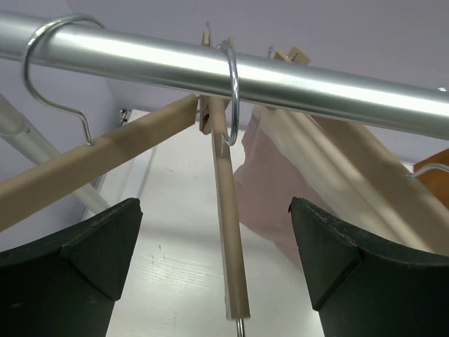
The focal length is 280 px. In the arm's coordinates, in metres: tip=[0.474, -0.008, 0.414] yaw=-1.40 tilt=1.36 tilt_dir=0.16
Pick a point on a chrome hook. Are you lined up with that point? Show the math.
Chrome hook: pixel (55, 24)
Spot straight below the gripper: (207, 279)
Gap right in the picture ≈ -0.068 m
Gap up in the picture ≈ 0.050 m
Picture right, in the arm's axes = (cos(yaw), sin(yaw)) = (cos(-1.40), sin(-1.40)) = (0.170, -0.985)
Picture up, in the arm's axes = (-sin(yaw), cos(yaw)) = (0.985, 0.170)
Move = gap right * picture right + gap up * picture up = -0.068 * (0.170, -0.985) + 0.050 * (0.985, 0.170) = (0.038, 0.075) m
Goal = tip + move = (0.474, -0.008) + (0.038, 0.075) = (0.512, 0.067) m
Distance to move = sqrt(0.038^2 + 0.075^2) = 0.084 m
Lined up (within 0.02 m)? 0.084 >= 0.02, so no
